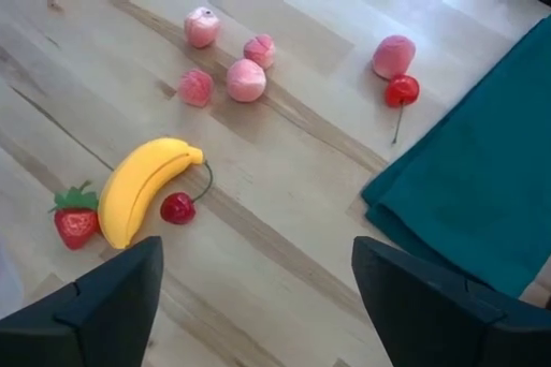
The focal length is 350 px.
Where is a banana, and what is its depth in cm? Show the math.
Pixel: (145, 188)
Endpoints: (101, 230), (182, 140)
Apparent span = sqrt((182 - 101)^2 + (230 - 140)^2) = 121 px
Real span: about 8.9 cm
Distance from the camera = focal length * real span / apparent span = 350 * 8.9 / 121 = 25.7 cm
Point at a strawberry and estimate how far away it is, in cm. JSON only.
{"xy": [77, 219], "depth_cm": 24.9}
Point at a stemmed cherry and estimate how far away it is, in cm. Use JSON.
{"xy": [178, 207], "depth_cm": 25.7}
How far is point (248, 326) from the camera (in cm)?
25.2
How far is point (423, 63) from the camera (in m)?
0.302
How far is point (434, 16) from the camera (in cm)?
31.4
